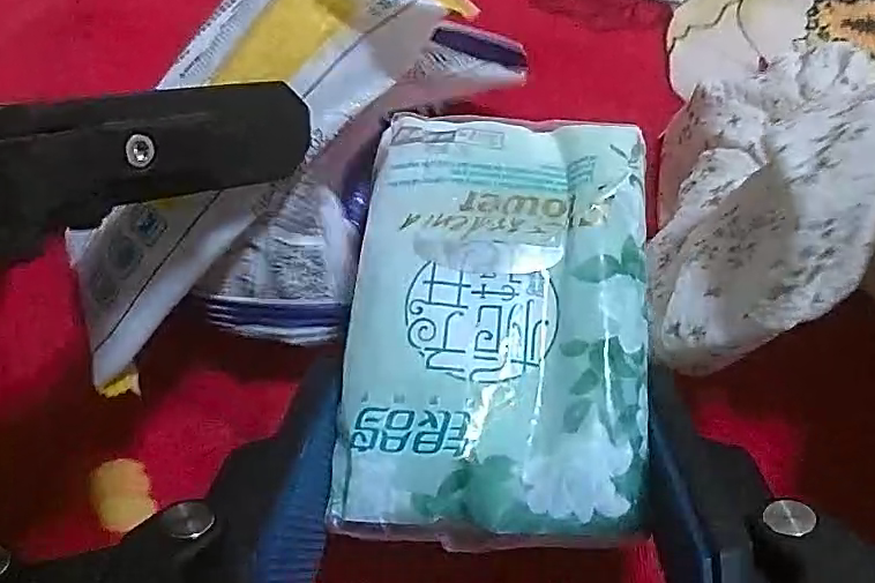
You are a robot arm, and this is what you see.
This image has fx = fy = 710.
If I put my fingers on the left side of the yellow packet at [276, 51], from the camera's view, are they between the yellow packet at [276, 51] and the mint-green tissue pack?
no

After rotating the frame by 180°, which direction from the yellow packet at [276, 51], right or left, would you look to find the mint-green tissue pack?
left

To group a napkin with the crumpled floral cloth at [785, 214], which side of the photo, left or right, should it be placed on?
right

